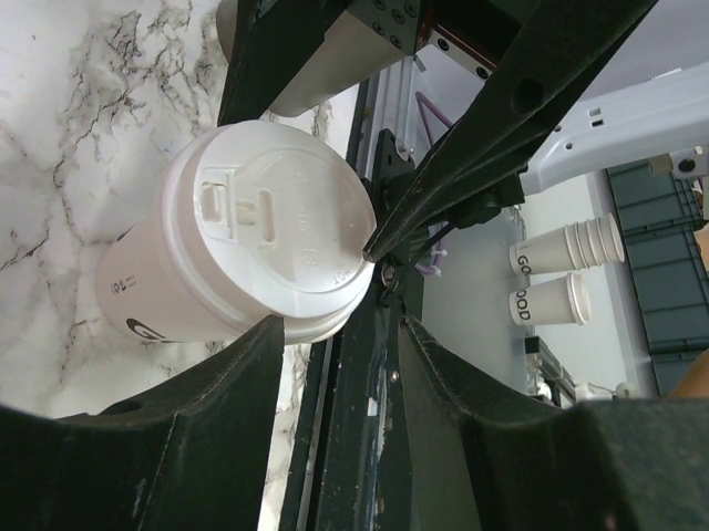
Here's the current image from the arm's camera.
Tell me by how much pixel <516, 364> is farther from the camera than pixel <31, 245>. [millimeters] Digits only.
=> 542
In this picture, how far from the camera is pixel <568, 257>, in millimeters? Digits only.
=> 770
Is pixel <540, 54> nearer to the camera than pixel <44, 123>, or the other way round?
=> pixel <540, 54>
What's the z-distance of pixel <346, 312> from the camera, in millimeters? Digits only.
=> 169
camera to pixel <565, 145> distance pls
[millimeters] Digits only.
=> 360
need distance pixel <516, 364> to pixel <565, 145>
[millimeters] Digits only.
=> 473
